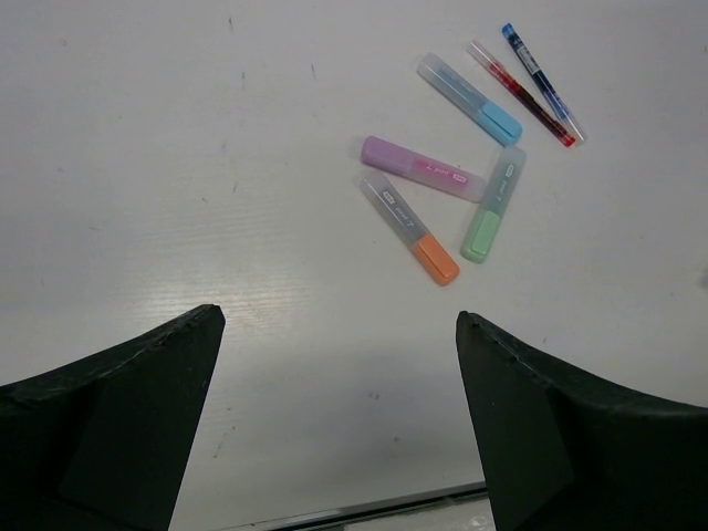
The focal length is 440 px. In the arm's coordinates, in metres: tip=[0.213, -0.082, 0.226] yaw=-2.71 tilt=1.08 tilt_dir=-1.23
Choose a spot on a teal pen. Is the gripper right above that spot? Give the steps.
Teal pen: pixel (478, 242)
Spot straight below the gripper: (304, 338)
Error right in the picture ≈ 0.149 m
Error up in the picture ≈ 0.083 m
Picture right, in the arm's axes = (cos(yaw), sin(yaw)) = (cos(-2.71), sin(-2.71)) = (-0.908, -0.418)
Picture up, in the arm's axes = (-sin(yaw), cos(yaw)) = (0.418, -0.908)
Move = error right × picture right + error up × picture up = 0.149 × (-0.908, -0.418) + 0.083 × (0.418, -0.908) = (-0.101, -0.138) m
Target = tip + move = (0.213, -0.082) + (-0.101, -0.138) = (0.112, -0.220) m
Distance to move = √((-0.101)² + (-0.138)²) = 0.171 m
Lined up (within 0.02 m)? 0.171 ≥ 0.02, so no
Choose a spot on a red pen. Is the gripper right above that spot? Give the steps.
Red pen: pixel (476, 49)
Spot straight below the gripper: (304, 338)
Error right in the picture ≈ 0.161 m
Error up in the picture ≈ 0.283 m
Picture right, in the arm's axes = (cos(yaw), sin(yaw)) = (cos(-2.71), sin(-2.71)) = (-0.908, -0.418)
Picture up, in the arm's axes = (-sin(yaw), cos(yaw)) = (0.418, -0.908)
Move = error right × picture right + error up × picture up = 0.161 × (-0.908, -0.418) + 0.283 × (0.418, -0.908) = (-0.028, -0.324) m
Target = tip + move = (0.213, -0.082) + (-0.028, -0.324) = (0.185, -0.406) m
Distance to move = √((-0.028)² + (-0.324)²) = 0.325 m
Lined up (within 0.02 m)? 0.325 ≥ 0.02, so no
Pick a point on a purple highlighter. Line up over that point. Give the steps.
Purple highlighter: pixel (384, 155)
Spot straight below the gripper: (304, 338)
Error right in the picture ≈ 0.065 m
Error up in the picture ≈ 0.157 m
Picture right, in the arm's axes = (cos(yaw), sin(yaw)) = (cos(-2.71), sin(-2.71)) = (-0.908, -0.418)
Picture up, in the arm's axes = (-sin(yaw), cos(yaw)) = (0.418, -0.908)
Move = error right × picture right + error up × picture up = 0.065 × (-0.908, -0.418) + 0.157 × (0.418, -0.908) = (0.007, -0.170) m
Target = tip + move = (0.213, -0.082) + (0.007, -0.170) = (0.220, -0.252) m
Distance to move = √(0.007² + (-0.170)²) = 0.170 m
Lined up before the move (within 0.02 m)? 0.170 ≥ 0.02, so no
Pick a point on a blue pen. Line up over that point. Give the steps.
Blue pen: pixel (542, 82)
Spot straight below the gripper: (304, 338)
Error right in the picture ≈ 0.229 m
Error up in the picture ≈ 0.253 m
Picture right, in the arm's axes = (cos(yaw), sin(yaw)) = (cos(-2.71), sin(-2.71)) = (-0.908, -0.418)
Picture up, in the arm's axes = (-sin(yaw), cos(yaw)) = (0.418, -0.908)
Move = error right × picture right + error up × picture up = 0.229 × (-0.908, -0.418) + 0.253 × (0.418, -0.908) = (-0.102, -0.325) m
Target = tip + move = (0.213, -0.082) + (-0.102, -0.325) = (0.111, -0.407) m
Distance to move = √((-0.102)² + (-0.325)²) = 0.341 m
Lined up before the move (within 0.02 m)? 0.341 ≥ 0.02, so no
